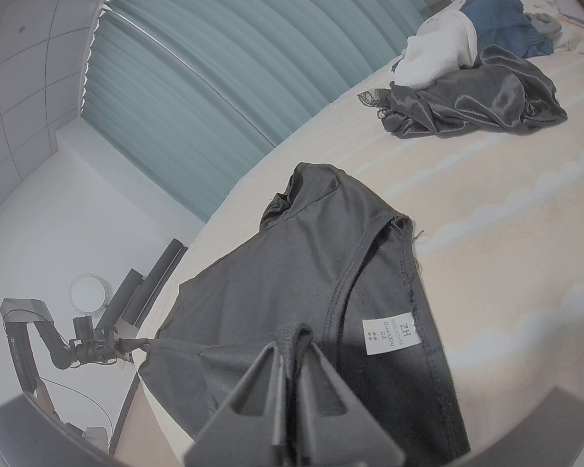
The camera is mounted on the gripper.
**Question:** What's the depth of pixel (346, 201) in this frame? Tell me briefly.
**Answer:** Looks like 213 millimeters.

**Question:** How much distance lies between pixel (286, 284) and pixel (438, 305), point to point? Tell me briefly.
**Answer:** About 140 millimeters, straight-line.

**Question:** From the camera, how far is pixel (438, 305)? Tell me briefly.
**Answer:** 90 millimeters, roughly.

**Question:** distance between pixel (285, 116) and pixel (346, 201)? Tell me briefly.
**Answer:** ~1544 millimeters

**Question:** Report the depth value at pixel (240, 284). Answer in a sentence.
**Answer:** I'd say 269 millimeters.

